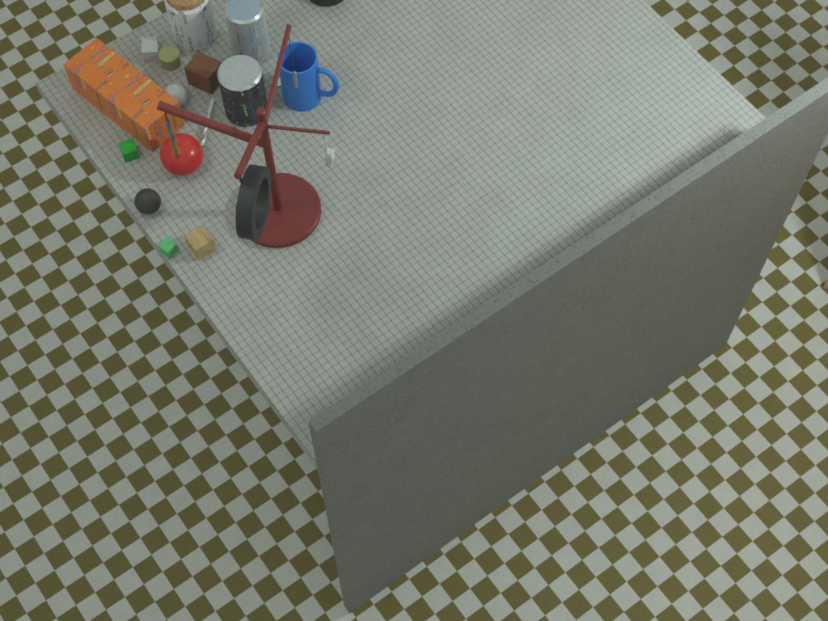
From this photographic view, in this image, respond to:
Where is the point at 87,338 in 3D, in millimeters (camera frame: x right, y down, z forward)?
(-712, 61, 2869)

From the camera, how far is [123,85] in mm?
2198

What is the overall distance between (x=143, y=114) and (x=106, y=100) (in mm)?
76

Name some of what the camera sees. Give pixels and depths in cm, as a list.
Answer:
- mug (305, 78): 217.7 cm

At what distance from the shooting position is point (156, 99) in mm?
2185

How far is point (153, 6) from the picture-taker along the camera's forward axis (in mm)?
3291

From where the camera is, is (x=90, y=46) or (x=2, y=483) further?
(x=2, y=483)

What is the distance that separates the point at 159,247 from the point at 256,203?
249 mm

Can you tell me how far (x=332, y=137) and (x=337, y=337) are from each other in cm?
37.9

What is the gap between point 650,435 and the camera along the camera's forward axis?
2.76 meters

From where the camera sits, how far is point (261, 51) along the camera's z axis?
7.455 feet

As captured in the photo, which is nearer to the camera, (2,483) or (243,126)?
(243,126)

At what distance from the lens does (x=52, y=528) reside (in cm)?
267.2

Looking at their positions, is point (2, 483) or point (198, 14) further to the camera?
point (2, 483)

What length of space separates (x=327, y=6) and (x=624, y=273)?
755mm

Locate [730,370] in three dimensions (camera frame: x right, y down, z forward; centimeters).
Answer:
(68.2, 13.0, 282.9)

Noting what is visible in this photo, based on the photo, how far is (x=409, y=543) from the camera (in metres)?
2.47

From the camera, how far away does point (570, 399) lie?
2406mm
